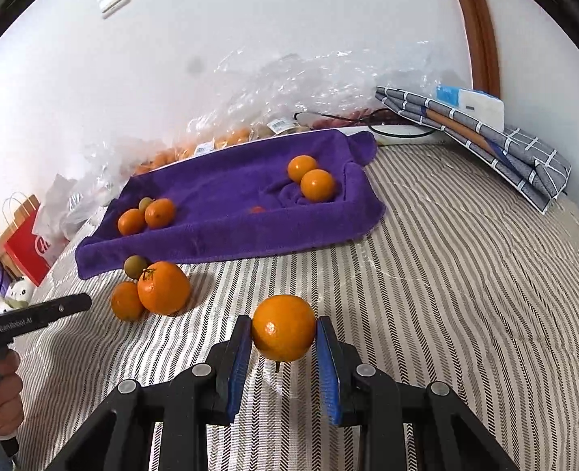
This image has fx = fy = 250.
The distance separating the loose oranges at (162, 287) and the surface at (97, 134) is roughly 634 mm.
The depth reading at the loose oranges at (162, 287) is 165 mm.
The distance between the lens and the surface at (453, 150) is 309 mm.
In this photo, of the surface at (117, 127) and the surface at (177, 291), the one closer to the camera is the surface at (177, 291).
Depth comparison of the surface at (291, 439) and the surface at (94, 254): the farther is the surface at (94, 254).
